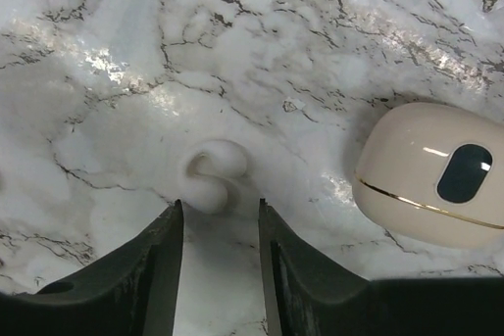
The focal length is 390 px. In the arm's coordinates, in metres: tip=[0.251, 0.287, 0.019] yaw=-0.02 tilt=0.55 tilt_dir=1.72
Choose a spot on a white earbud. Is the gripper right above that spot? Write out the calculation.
White earbud: at (204, 192)
Spot straight below the gripper: (222, 209)
Error right in the picture ≈ -0.006 m
Error up in the picture ≈ 0.008 m
Picture right, in the arm's axes = (cos(yaw), sin(yaw)) = (cos(-0.02), sin(-0.02)) = (1.000, -0.020)
Picture up, in the arm's axes = (-sin(yaw), cos(yaw)) = (0.020, 1.000)
Move = error right × picture right + error up × picture up = -0.006 × (1.000, -0.020) + 0.008 × (0.020, 1.000) = (-0.006, 0.008) m
Target = tip + move = (0.251, 0.287) + (-0.006, 0.008) = (0.245, 0.295) m
Length of the move = √((-0.006)² + 0.008²) = 0.010 m
Lined up (within 0.02 m)? 0.010 < 0.02, so yes
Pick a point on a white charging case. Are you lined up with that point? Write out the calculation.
White charging case: at (445, 176)
Spot straight below the gripper: (222, 209)
Error right in the picture ≈ 0.073 m
Error up in the picture ≈ 0.025 m
Picture right, in the arm's axes = (cos(yaw), sin(yaw)) = (cos(-0.02), sin(-0.02)) = (1.000, -0.020)
Picture up, in the arm's axes = (-sin(yaw), cos(yaw)) = (0.020, 1.000)
Move = error right × picture right + error up × picture up = 0.073 × (1.000, -0.020) + 0.025 × (0.020, 1.000) = (0.073, 0.024) m
Target = tip + move = (0.251, 0.287) + (0.073, 0.024) = (0.324, 0.311) m
Length of the move = √(0.073² + 0.024²) = 0.077 m
Lined up (within 0.02 m)? 0.077 ≥ 0.02, so no
